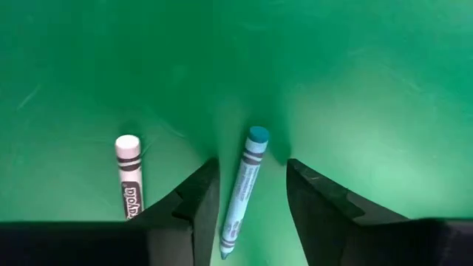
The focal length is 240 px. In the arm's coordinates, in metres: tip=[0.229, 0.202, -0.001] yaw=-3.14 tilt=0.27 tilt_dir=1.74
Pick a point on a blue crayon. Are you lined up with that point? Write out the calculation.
Blue crayon: at (244, 181)
Where the gripper would land: (258, 171)
Gap right in the picture ≈ -0.007 m
Gap up in the picture ≈ 0.001 m
Picture right, in the arm's axes = (cos(yaw), sin(yaw)) = (cos(-3.14), sin(-3.14)) = (-1.000, -0.002)
Picture up, in the arm's axes = (-sin(yaw), cos(yaw)) = (0.002, -1.000)
Move = gap right × picture right + gap up × picture up = -0.007 × (-1.000, -0.002) + 0.001 × (0.002, -1.000) = (0.007, -0.001) m
New position = tip + move = (0.229, 0.202) + (0.007, -0.001) = (0.236, 0.201) m
Distance to move = √(0.007² + (-0.001)²) = 0.007 m
Lined up (within 0.02 m)? 0.007 < 0.02, so yes
